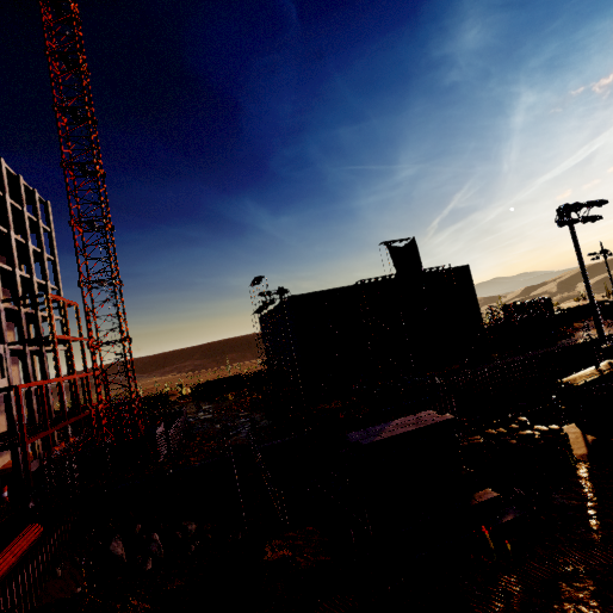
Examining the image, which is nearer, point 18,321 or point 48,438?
point 48,438

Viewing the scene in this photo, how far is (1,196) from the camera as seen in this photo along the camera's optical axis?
39621 mm

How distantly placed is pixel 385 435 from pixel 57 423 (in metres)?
33.4

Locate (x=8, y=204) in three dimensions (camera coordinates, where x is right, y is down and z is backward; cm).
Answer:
(-3094, -1072, -4002)

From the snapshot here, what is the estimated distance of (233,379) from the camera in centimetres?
6636

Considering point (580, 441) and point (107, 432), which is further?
point (107, 432)

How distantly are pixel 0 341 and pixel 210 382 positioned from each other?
35.0m

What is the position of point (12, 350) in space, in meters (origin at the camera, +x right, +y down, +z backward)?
(-28.40, 4.14, -37.69)

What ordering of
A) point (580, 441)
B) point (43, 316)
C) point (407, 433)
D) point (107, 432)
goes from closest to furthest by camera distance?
1. point (407, 433)
2. point (580, 441)
3. point (107, 432)
4. point (43, 316)

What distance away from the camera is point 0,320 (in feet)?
115

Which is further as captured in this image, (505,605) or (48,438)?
(48,438)

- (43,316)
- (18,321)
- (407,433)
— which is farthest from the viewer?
(43,316)

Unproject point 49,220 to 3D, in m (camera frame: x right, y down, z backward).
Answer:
(-34.30, -11.69, -51.36)

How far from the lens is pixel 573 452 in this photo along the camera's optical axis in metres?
16.5

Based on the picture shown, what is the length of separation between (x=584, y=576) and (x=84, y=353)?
153ft

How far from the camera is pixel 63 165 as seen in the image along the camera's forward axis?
3109 centimetres

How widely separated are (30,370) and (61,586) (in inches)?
1007

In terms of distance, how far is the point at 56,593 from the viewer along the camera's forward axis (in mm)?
19302

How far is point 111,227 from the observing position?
33.6 metres

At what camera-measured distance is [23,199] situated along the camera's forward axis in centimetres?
4374

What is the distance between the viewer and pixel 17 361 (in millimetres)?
45216

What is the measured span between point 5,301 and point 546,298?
2717 inches

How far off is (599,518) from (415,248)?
35841 mm
